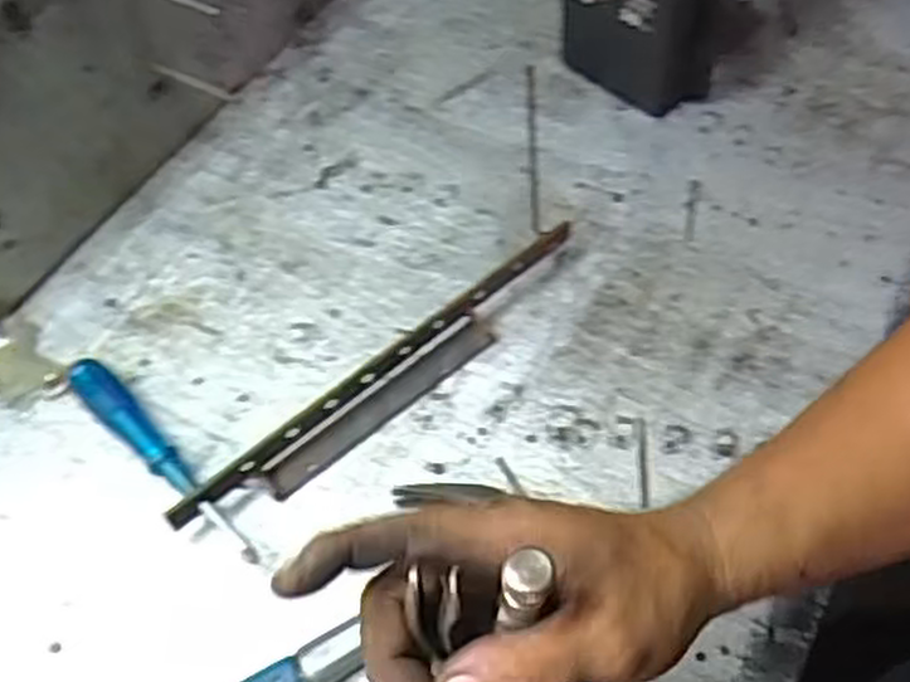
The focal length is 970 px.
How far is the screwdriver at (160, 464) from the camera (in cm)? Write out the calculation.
Edges: (70, 365), (258, 554)
True size parallel to the image plane ≈ 16.9 cm
Size in the image = √((258 - 70)² + (554 - 365)²) = 267 px
Depth = focal length × true size / size in the image = 970 × 16.9 / 267 = 61.4 cm
